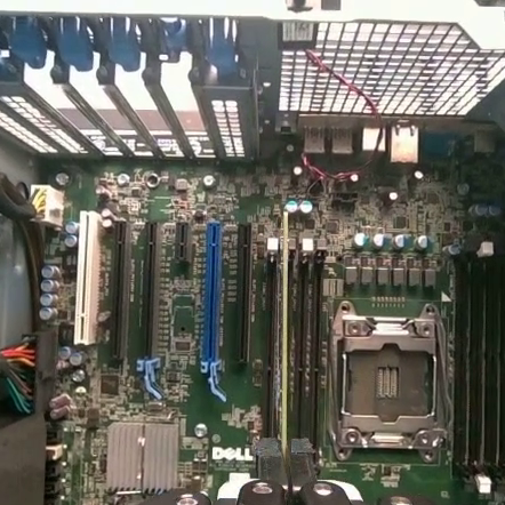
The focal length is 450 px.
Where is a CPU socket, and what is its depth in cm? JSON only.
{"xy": [389, 379], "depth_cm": 29.5}
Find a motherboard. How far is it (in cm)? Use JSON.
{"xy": [235, 305], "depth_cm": 30.0}
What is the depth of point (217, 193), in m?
0.305
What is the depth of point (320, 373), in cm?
29.6
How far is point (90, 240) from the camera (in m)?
0.290
